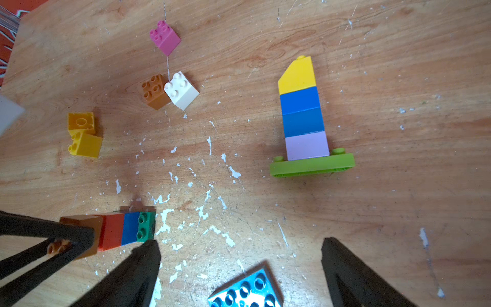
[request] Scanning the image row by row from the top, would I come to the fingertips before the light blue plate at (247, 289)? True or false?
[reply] True
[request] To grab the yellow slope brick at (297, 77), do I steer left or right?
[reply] Right
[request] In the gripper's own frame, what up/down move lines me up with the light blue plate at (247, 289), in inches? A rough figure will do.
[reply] Down: 3 inches
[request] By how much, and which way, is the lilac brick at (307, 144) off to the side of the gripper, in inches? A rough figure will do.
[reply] Right: 2 inches
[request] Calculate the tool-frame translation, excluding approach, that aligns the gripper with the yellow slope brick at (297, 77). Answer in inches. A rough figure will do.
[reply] Right: 2 inches / up: 3 inches
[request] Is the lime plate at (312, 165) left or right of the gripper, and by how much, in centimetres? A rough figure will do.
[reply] Right: 6 centimetres
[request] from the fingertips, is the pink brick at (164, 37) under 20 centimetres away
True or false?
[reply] False
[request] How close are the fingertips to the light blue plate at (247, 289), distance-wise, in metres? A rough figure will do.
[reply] ~0.09 metres
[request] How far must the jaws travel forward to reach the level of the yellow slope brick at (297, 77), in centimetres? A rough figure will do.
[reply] ~11 centimetres
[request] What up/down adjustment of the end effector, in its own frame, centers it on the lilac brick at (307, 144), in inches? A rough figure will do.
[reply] Up: 1 inch
